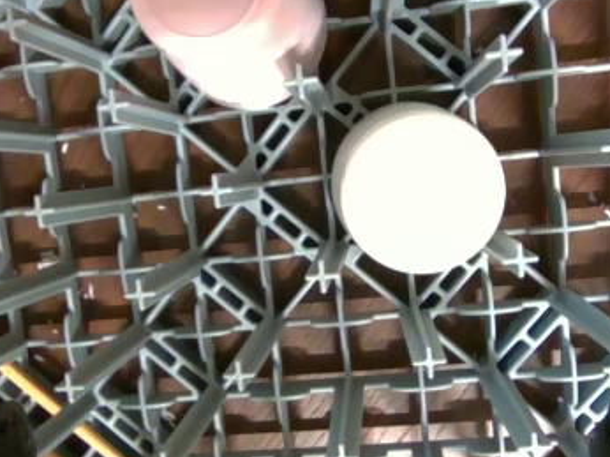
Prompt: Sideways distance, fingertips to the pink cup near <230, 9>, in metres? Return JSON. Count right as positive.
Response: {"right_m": -0.026}

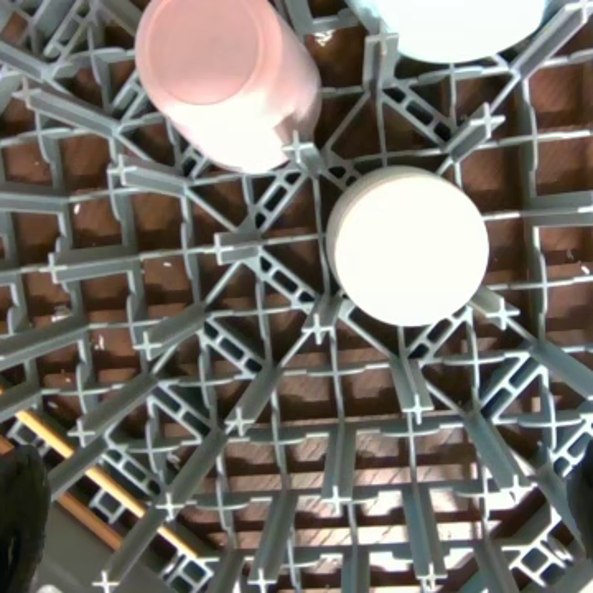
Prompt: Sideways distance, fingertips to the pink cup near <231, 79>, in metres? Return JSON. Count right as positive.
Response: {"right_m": -0.026}

